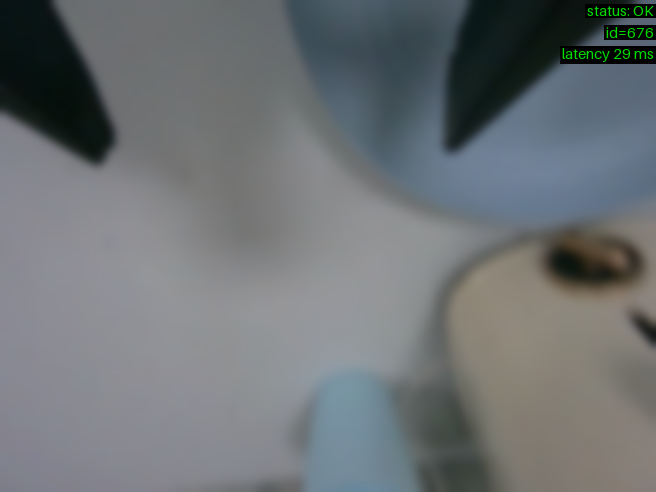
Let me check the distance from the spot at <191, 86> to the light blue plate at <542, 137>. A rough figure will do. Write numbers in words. sixteen centimetres
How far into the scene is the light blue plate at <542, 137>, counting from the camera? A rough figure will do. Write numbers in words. nineteen centimetres
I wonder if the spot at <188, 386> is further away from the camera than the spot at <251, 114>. yes
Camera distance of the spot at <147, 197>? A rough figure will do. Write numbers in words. twenty-two centimetres
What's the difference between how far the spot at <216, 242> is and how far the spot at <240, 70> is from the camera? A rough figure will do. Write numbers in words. six centimetres
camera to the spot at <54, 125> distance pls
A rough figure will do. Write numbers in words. eight centimetres
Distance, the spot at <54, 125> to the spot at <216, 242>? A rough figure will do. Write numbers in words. sixteen centimetres
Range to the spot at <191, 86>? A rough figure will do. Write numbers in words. eighteen centimetres
